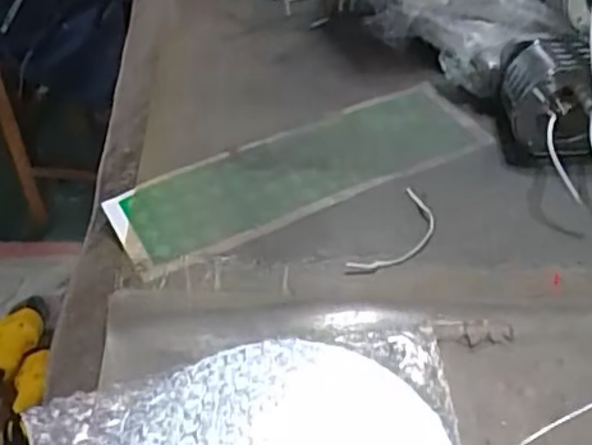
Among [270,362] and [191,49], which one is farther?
[191,49]

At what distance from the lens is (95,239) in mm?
367

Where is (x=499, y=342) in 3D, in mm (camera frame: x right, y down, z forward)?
(86, 50, 303)

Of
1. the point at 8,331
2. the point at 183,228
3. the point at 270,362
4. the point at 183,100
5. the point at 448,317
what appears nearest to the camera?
the point at 270,362

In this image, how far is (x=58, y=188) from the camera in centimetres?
142.1

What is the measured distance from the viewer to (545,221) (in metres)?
0.353

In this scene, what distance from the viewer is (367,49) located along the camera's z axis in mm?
443

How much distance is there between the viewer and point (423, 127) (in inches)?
15.45

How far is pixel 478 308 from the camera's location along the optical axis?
1.021ft

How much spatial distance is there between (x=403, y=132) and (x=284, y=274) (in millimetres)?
119

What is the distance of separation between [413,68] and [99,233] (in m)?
0.206

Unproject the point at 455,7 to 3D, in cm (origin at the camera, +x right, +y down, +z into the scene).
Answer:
(9.6, -13.0, 43.2)

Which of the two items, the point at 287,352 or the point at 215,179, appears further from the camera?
the point at 215,179

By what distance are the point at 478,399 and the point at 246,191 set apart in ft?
0.496

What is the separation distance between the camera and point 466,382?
11.35 inches

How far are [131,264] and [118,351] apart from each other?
0.055 metres

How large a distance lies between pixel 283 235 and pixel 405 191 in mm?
68

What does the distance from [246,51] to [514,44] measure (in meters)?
0.170

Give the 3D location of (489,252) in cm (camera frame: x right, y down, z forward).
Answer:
(9.0, 1.4, 33.4)

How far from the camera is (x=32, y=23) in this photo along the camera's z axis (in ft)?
2.948

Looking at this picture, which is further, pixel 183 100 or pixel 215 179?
pixel 183 100

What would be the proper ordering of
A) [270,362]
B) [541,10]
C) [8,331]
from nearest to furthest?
[270,362]
[541,10]
[8,331]

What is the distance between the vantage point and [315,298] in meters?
0.311
